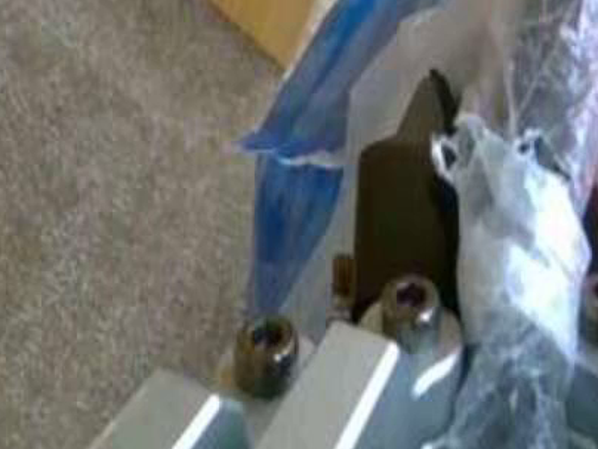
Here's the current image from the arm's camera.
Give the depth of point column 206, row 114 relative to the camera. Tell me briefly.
Close to 35.9 centimeters.
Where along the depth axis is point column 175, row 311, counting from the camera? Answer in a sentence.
I'd estimate 33.7 centimeters.
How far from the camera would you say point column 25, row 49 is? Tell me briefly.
35.1 centimeters, roughly.
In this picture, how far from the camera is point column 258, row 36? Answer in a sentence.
The camera is 34.7 centimeters from point column 258, row 36.
